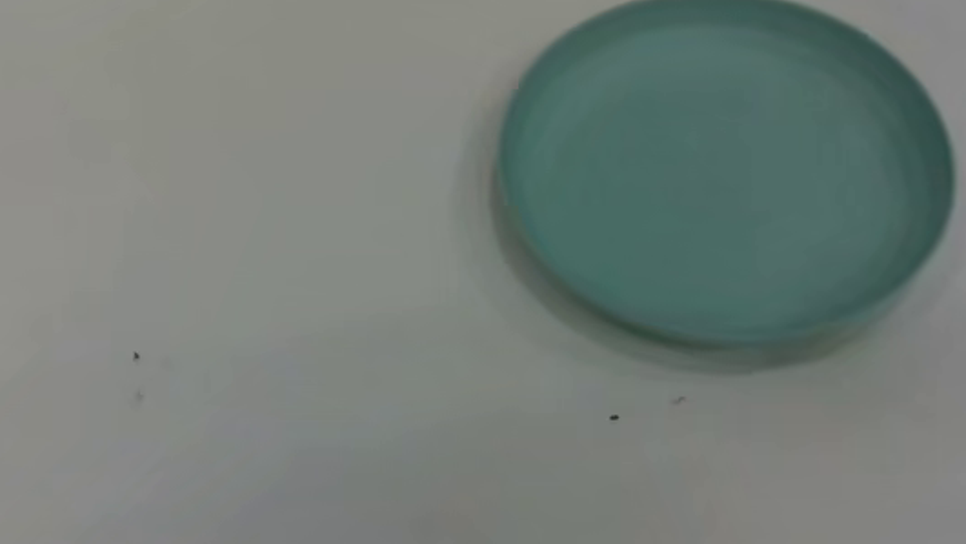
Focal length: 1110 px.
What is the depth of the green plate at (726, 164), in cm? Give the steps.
Real span ~ 20.1 cm
Opposite edges: (498, 137), (944, 226)
Span in pixels = sqrt((944 - 498)**2 + (226 - 137)**2) = 455 px
Distance from the camera = focal length * real span / span in pixels = 1110 * 20.1 / 455 = 49.0 cm
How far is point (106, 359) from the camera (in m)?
0.498
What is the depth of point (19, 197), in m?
0.539
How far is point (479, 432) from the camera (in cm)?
47.2
